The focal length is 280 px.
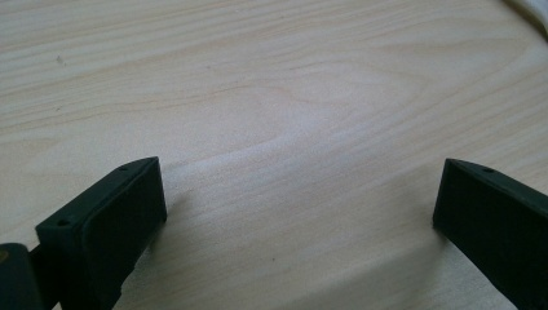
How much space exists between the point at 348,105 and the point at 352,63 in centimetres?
2.4

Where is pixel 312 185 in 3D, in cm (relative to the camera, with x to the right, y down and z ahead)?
(1.4, 1.1, 10.5)

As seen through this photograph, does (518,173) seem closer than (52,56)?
Yes

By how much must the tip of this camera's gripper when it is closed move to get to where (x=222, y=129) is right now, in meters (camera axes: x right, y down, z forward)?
(-0.031, -0.018, 0.002)

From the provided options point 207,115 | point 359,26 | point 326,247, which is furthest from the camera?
point 359,26

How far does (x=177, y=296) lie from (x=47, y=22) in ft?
0.499

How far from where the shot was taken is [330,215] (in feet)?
0.329

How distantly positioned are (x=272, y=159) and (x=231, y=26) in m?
0.077

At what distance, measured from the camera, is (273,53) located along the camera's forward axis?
133mm

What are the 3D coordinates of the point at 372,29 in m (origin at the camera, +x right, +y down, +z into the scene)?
(0.049, -0.063, 0.140)

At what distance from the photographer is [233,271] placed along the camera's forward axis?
3.63 inches

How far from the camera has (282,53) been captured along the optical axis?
5.25 inches

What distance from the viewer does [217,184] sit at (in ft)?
0.347

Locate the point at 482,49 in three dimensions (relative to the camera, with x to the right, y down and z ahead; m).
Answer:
(0.100, -0.051, 0.134)

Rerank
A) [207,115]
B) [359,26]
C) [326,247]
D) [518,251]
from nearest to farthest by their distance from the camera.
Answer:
[518,251]
[326,247]
[207,115]
[359,26]

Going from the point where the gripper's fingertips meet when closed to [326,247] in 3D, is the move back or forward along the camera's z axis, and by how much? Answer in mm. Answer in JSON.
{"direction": "back", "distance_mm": 18}

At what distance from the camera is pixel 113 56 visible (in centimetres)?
13.3

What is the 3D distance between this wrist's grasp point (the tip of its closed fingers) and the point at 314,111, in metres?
0.028

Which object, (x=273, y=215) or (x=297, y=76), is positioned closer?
(x=273, y=215)

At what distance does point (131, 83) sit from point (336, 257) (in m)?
0.113

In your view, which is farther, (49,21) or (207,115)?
(49,21)

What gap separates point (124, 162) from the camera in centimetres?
11.0

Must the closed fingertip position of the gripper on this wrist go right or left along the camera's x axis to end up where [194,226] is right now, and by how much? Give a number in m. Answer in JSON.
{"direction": "left", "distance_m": 0.038}

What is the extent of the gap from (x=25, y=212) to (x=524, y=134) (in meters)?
0.196

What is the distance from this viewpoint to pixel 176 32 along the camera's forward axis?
0.459 ft

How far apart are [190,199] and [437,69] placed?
0.123m

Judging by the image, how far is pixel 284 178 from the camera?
0.106 m
